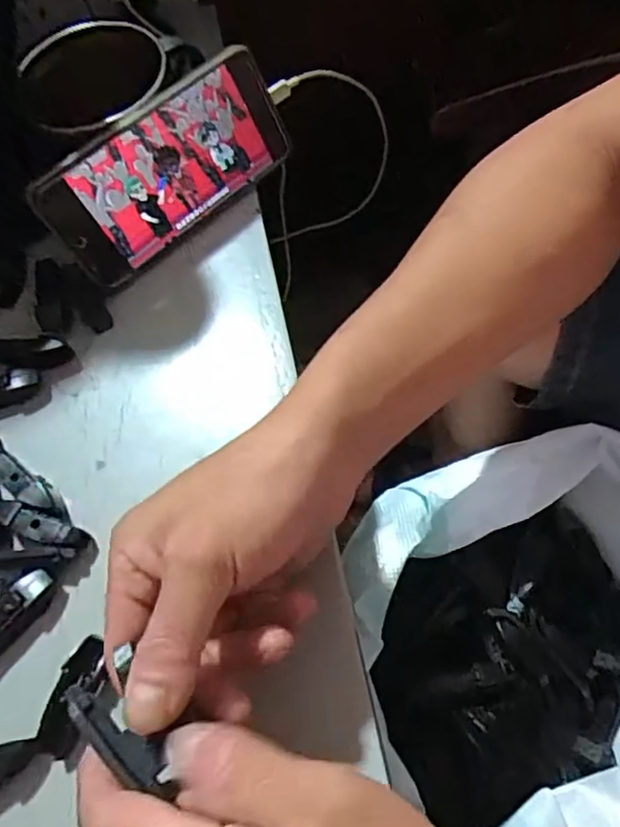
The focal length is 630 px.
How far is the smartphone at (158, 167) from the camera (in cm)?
38.8
